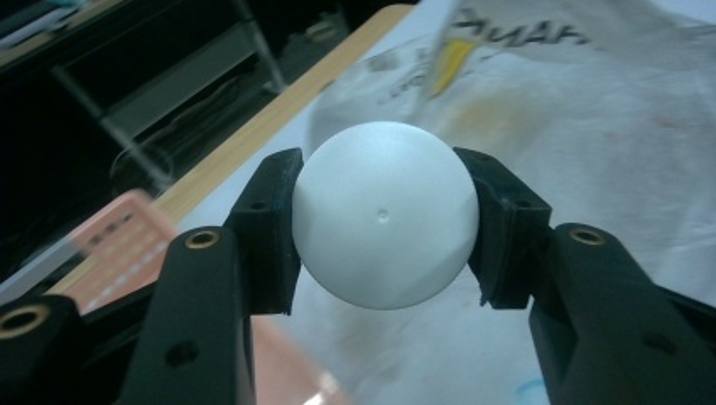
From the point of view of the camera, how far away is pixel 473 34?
486 millimetres

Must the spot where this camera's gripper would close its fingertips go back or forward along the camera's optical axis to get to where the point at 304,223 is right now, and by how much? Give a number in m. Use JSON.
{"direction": "back", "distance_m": 0.019}

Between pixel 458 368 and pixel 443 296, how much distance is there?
5.3cm

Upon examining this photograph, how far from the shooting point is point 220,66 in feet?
5.475

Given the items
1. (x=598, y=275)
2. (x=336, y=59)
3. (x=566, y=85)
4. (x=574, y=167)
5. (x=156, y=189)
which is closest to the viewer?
(x=598, y=275)

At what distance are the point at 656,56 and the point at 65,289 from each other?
61.4 centimetres

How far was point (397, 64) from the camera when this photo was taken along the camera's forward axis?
1.473 ft

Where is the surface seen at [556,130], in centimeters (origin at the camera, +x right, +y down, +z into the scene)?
(19.0, -7.0, 35.1)

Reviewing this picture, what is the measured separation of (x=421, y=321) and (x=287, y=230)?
0.212m

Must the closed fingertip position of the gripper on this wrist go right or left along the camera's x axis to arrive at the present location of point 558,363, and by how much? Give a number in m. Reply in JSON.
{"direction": "right", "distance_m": 0.031}

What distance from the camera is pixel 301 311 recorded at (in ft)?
0.991

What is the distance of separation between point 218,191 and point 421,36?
1.190 ft

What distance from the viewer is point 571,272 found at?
6.2cm

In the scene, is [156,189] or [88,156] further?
[156,189]

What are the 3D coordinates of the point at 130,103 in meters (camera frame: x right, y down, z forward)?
(-0.918, -0.402, 1.466)

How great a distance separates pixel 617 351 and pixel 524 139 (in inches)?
13.48

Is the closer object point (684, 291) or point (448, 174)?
point (448, 174)

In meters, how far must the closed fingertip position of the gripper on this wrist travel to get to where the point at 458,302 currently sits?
0.195

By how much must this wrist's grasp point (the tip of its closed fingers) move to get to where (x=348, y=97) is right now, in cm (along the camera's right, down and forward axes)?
(-1.6, -11.6, 30.7)

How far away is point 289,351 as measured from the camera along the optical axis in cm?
19.4

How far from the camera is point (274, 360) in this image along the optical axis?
279 mm

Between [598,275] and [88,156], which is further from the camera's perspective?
[88,156]

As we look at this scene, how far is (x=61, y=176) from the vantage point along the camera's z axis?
57.32 inches

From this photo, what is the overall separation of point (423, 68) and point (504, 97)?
0.105 meters

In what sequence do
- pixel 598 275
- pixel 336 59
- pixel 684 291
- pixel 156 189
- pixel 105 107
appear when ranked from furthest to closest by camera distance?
pixel 156 189 → pixel 105 107 → pixel 336 59 → pixel 684 291 → pixel 598 275

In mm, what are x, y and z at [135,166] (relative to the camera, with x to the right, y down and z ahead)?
(-951, -160, 1557)

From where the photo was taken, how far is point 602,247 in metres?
0.068
